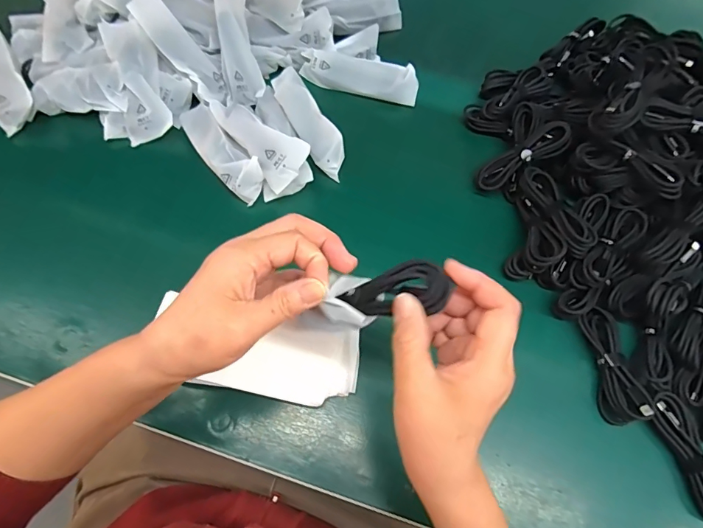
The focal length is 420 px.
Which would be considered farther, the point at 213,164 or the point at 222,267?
the point at 213,164

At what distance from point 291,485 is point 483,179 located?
394mm

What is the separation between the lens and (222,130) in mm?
476

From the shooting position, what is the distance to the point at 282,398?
38.8 centimetres

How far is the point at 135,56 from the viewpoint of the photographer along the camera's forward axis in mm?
487

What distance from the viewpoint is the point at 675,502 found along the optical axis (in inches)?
14.79

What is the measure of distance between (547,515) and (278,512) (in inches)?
9.35

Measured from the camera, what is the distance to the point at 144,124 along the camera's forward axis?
48.5 cm

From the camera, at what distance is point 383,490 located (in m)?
0.365

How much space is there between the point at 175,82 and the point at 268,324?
0.400 metres

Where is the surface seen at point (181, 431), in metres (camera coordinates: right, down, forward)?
(-0.156, 0.154, 0.382)

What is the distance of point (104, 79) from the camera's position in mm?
481

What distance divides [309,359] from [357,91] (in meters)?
0.346

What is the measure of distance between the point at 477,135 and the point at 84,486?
1.990 ft

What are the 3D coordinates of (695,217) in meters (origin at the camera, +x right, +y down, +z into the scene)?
(0.348, -0.047, 0.420)

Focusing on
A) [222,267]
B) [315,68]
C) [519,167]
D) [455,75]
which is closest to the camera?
[222,267]

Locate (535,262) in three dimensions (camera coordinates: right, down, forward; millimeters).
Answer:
(188, -2, 425)

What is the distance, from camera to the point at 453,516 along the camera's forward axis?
24.1 centimetres

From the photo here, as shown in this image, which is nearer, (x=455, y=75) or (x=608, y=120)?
(x=608, y=120)

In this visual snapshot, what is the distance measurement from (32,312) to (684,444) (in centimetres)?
63.4

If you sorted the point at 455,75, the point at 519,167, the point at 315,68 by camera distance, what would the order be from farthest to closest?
the point at 455,75 > the point at 315,68 > the point at 519,167

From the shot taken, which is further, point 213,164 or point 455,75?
point 455,75

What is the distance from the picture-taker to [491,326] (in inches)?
9.28
